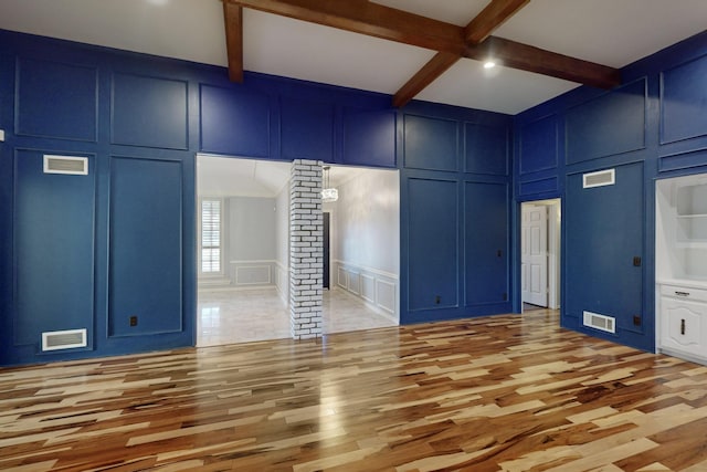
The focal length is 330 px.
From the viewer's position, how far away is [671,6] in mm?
3043

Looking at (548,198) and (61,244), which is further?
(548,198)

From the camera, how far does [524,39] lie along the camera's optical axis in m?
3.60

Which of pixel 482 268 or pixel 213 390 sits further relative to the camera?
pixel 482 268

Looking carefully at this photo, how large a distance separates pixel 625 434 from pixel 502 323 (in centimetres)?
290

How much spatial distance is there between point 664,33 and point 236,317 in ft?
22.0

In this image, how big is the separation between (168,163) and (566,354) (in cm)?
527

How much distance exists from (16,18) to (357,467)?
16.6 ft

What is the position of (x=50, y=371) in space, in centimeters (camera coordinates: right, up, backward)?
(-308, -138, -333)

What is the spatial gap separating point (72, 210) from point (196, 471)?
3.29 m

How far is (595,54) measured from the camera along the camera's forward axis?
12.8 feet

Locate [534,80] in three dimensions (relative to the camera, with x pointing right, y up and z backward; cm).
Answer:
(250, 216, -453)

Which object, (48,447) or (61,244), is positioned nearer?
(48,447)

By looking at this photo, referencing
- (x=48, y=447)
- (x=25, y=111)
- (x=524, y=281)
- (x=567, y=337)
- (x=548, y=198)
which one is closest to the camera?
(x=48, y=447)

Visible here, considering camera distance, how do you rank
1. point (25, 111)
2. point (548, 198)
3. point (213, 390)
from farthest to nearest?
point (548, 198)
point (25, 111)
point (213, 390)

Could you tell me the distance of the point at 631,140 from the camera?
4.11 m

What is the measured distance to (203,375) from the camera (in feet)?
10.7

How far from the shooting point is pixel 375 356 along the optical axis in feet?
12.3

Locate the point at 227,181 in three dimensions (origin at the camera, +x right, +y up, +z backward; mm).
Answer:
(-3084, 1320, -7980)

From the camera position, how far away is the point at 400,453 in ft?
6.74

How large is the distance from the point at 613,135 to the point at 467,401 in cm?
400

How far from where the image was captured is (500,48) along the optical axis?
3582 mm

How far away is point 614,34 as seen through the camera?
350 centimetres
